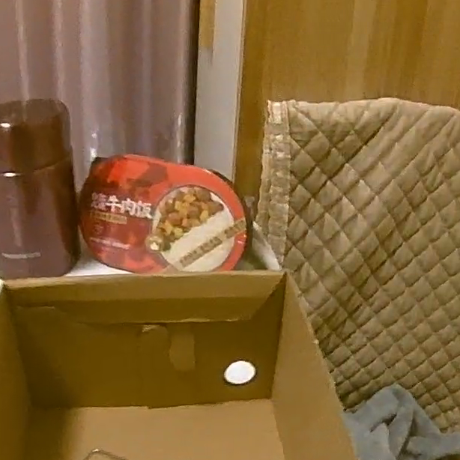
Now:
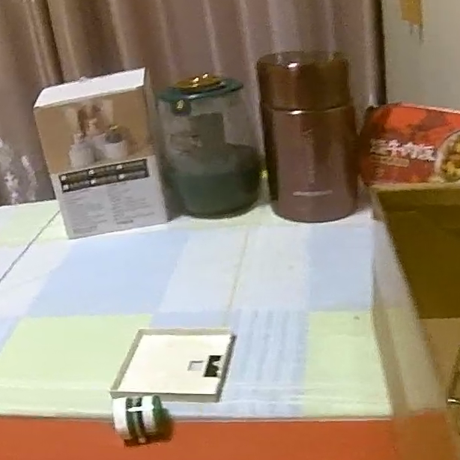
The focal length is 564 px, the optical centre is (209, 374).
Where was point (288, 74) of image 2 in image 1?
[1, 135]
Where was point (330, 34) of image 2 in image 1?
[145, 53]
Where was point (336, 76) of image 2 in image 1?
[49, 134]
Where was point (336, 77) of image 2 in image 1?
[49, 136]
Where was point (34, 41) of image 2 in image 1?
out of view
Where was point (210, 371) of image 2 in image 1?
out of view
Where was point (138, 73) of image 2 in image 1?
out of view
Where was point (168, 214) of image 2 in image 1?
out of view
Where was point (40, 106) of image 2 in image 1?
out of view
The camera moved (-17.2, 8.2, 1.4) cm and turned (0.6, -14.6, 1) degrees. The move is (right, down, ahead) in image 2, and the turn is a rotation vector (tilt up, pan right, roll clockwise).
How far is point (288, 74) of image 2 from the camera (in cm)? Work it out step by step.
Same point in image 1: (1, 135)
Lens distortion: too large to triangulate
Estimated depth ≈ 53.7 cm
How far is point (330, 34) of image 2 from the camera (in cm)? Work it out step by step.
Same point in image 1: (145, 53)
Lens distortion: too large to triangulate
Estimated depth ≈ 128.6 cm
